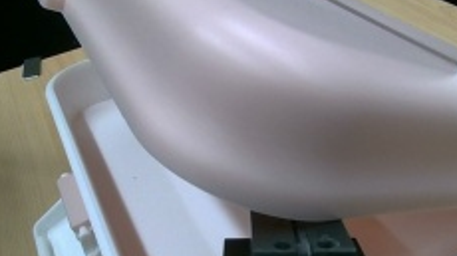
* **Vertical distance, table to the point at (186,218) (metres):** 0.104
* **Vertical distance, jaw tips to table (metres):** 0.166
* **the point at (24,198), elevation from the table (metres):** 0.000
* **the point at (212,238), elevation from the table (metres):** 0.104
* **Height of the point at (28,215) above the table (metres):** 0.000
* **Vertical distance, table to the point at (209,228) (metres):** 0.104
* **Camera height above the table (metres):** 0.252
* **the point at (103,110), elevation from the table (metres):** 0.105
